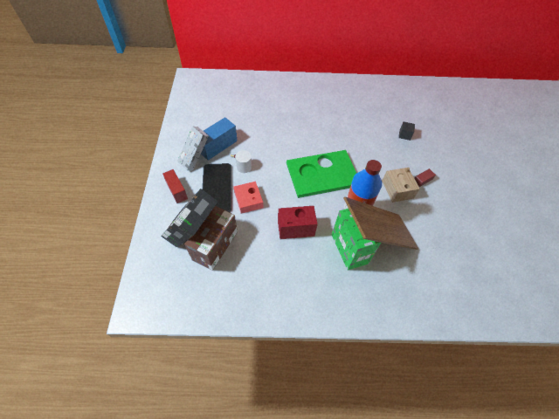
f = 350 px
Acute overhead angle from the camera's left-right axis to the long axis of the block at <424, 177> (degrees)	32
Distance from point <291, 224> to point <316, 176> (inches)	7
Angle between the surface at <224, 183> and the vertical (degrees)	90
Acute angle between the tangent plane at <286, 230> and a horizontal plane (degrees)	89
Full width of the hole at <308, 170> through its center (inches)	2
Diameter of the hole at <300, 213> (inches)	1
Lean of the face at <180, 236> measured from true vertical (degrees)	0
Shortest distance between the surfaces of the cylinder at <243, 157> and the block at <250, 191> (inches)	2
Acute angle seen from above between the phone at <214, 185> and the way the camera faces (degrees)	7
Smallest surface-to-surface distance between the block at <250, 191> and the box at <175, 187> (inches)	5
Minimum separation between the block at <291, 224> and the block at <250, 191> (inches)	2
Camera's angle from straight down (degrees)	32
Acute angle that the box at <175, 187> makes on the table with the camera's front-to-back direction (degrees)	33
